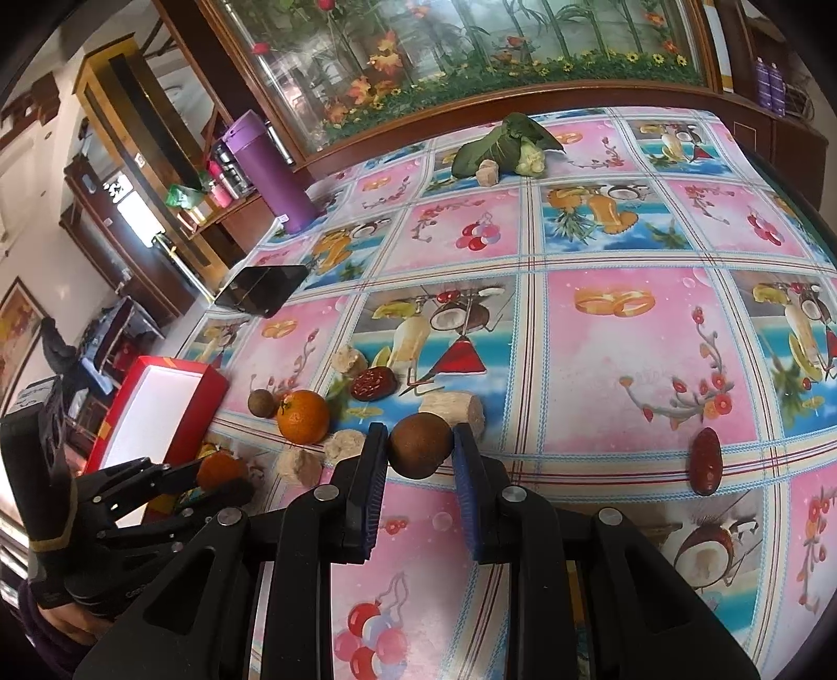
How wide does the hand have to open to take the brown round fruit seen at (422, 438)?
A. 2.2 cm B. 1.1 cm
A
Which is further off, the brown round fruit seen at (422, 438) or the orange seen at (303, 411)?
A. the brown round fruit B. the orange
B
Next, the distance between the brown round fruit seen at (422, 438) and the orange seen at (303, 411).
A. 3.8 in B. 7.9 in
A
